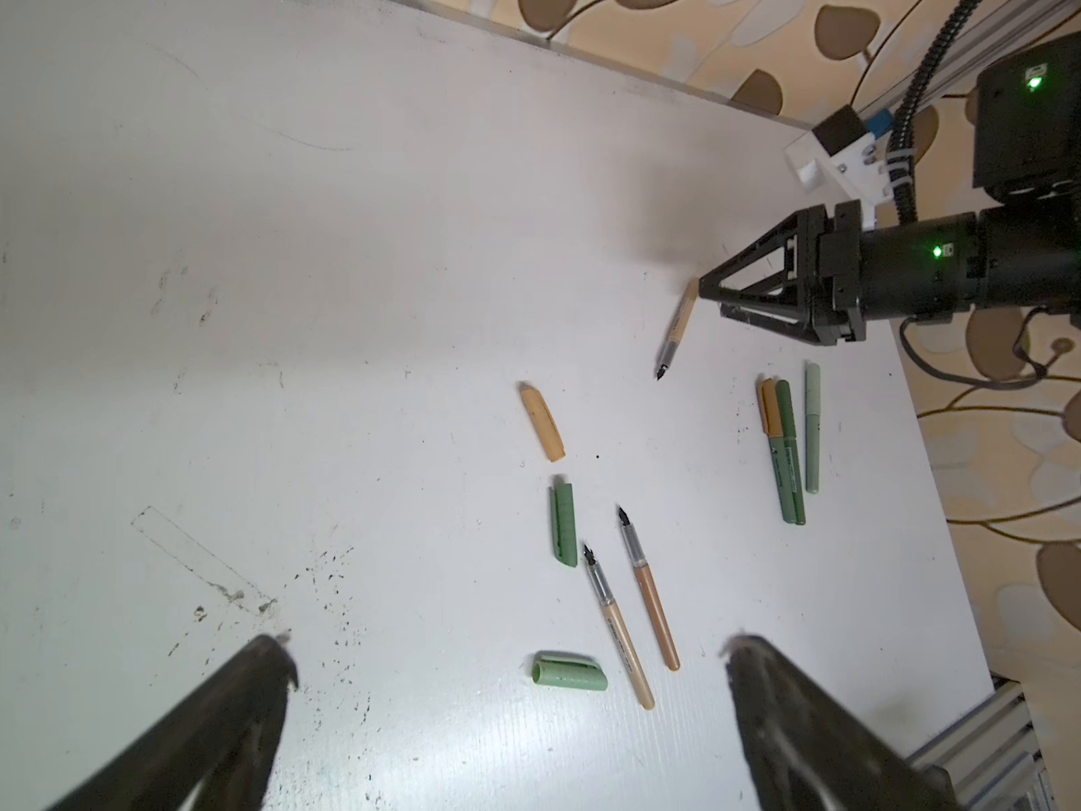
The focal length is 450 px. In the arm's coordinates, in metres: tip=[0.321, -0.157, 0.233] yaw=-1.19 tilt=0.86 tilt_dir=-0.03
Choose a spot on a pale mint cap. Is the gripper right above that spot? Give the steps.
Pale mint cap: pixel (569, 671)
Going straight down, the gripper lands at: (358, 593)
Error right in the image ≈ 0.147 m
Error up in the image ≈ -0.052 m
Image right, in the arm's axes = (cos(yaw), sin(yaw)) = (cos(-1.19), sin(-1.19)) = (0.372, -0.928)
Image up, in the arm's axes = (-sin(yaw), cos(yaw)) = (0.928, 0.372)
Move = error right × image right + error up × image up = 0.147 × (0.372, -0.928) + (-0.052) × (0.928, 0.372) = (0.006, -0.156) m
Goal = tip + move = (0.321, -0.157) + (0.006, -0.156) = (0.327, -0.313) m
Length of the move = √(0.006² + (-0.156)²) = 0.156 m
Lined up (within 0.02 m)? 0.156 ≥ 0.02, so no
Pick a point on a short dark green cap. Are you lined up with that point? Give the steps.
Short dark green cap: pixel (563, 522)
Going straight down, the gripper lands at: (358, 593)
Error right in the image ≈ 0.143 m
Error up in the image ≈ 0.043 m
Image right, in the arm's axes = (cos(yaw), sin(yaw)) = (cos(-1.19), sin(-1.19)) = (0.372, -0.928)
Image up, in the arm's axes = (-sin(yaw), cos(yaw)) = (0.928, 0.372)
Move = error right × image right + error up × image up = 0.143 × (0.372, -0.928) + 0.043 × (0.928, 0.372) = (0.093, -0.117) m
Goal = tip + move = (0.321, -0.157) + (0.093, -0.117) = (0.414, -0.274) m
Length of the move = √(0.093² + (-0.117)²) = 0.149 m
Lined up (within 0.02 m)? 0.149 ≥ 0.02, so no
